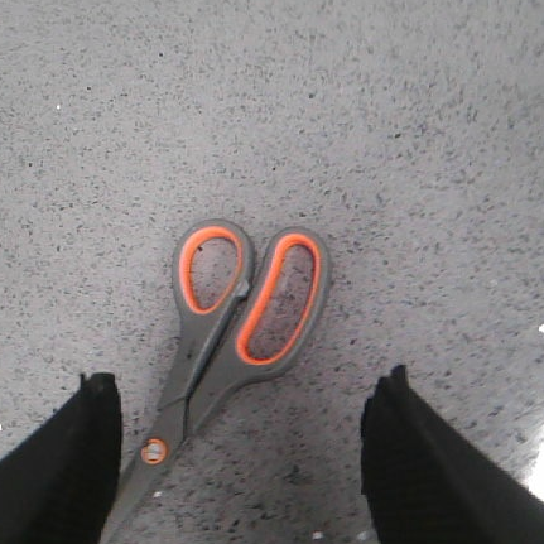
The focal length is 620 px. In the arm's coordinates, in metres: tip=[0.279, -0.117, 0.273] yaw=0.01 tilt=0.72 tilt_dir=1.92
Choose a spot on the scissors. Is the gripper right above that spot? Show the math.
Scissors: at (212, 365)
Spot straight below the gripper: (335, 436)
Gap right in the picture ≈ -0.054 m
Gap up in the picture ≈ 0.029 m
Picture right, in the arm's axes = (cos(yaw), sin(yaw)) = (cos(0.01), sin(0.01)) = (1.000, 0.010)
Picture up, in the arm's axes = (-sin(yaw), cos(yaw)) = (-0.010, 1.000)
Move = gap right × picture right + gap up × picture up = -0.054 × (1.000, 0.010) + 0.029 × (-0.010, 1.000) = (-0.054, 0.028) m
New position = tip + move = (0.279, -0.117) + (-0.054, 0.028) = (0.225, -0.089) m
Distance to move = √((-0.054)² + 0.028²) = 0.061 m
Lined up (within 0.02 m)? 0.061 ≥ 0.02, so no
